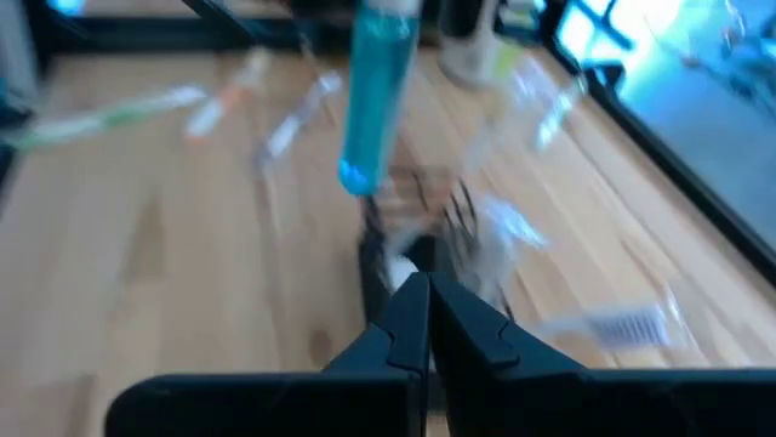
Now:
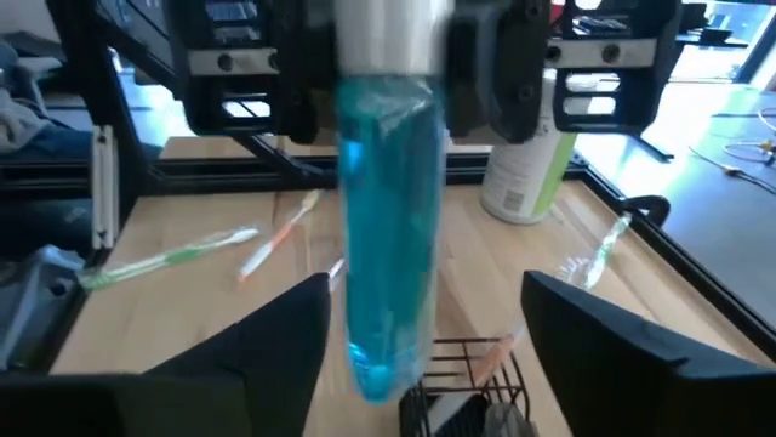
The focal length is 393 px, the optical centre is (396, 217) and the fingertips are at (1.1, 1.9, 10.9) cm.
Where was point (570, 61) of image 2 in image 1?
out of view
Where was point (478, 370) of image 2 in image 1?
[430, 198]
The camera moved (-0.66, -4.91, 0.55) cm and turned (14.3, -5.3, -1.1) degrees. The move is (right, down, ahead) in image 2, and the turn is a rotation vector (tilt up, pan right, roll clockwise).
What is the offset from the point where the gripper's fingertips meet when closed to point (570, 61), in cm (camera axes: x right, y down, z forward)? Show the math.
In image 1: out of view, so can't triangulate
Depth by eye ≈ 14.1 cm
Right of the camera = (x - centre x) × depth / focal length = (570 - 396) × 14.1 / 393 = 6.2 cm
Down from the camera = (y - centre y) × depth / focal length = (61 - 217) × 14.1 / 393 = -5.6 cm
From the fingertips = (right, down, depth) - fingertips = (6.2, -5.6, 14.1) - (1.1, 1.9, 10.9) = (5.1, -7.5, 3.2) cm
Is that point where the fingertips would close? no
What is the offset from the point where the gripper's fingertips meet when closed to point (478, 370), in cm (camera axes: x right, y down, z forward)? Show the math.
In image 1: (430, 198)
Lens distortion: small
Without the rotation = (430, 198) rotated by (-14.3, 5.3, 1.1) degrees = (468, 299)
Disparity in y = 299 - 370 = -71 px
Pixels from centre = 299 - 217 = 82 px
Depth = (focal length × move down - pixels from centre × move ahead) / disparity = (393 × (-4.91) - 82 × 0.55) / (-71) = (-1929.63 - 45.1) / (-71) = -1974.73 / (-71) = 27.8 cm
Right of the camera ≈ 5.9 cm
Down from the camera ≈ 11.0 cm
From the fingertips = (right, down, depth) - fingertips = (5.9, 11.0, 27.8) - (1.1, 1.9, 10.9) = (4.8, 9.1, 16.9) cm
Is that point where the fingertips would close? no
